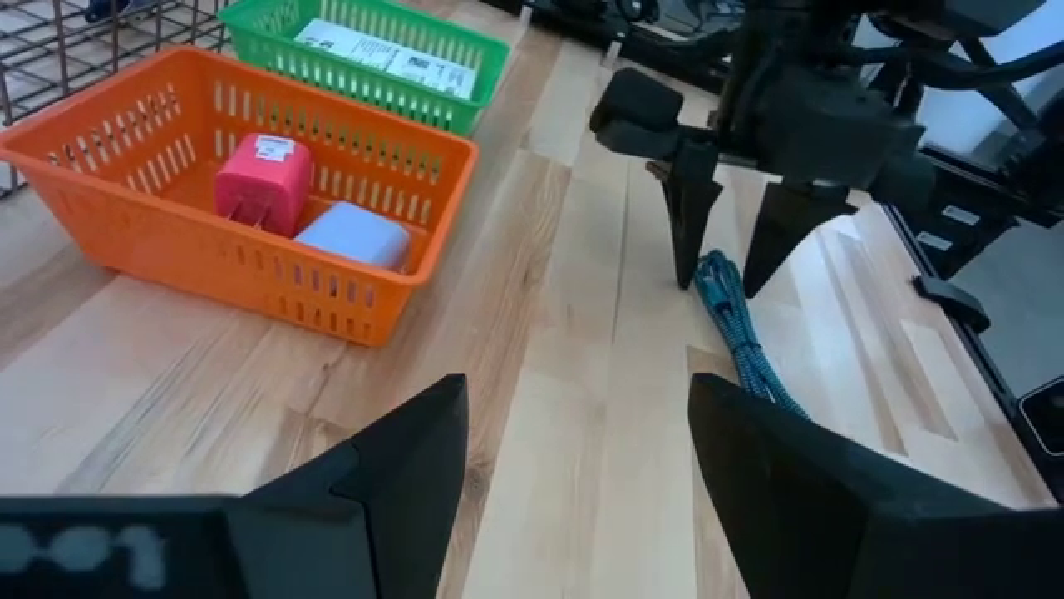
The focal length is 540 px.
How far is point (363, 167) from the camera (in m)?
0.279
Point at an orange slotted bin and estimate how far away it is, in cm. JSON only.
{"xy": [120, 155], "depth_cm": 23.0}
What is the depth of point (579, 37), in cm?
61.9
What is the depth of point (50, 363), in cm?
19.0
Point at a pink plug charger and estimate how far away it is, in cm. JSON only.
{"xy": [263, 175], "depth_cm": 24.0}
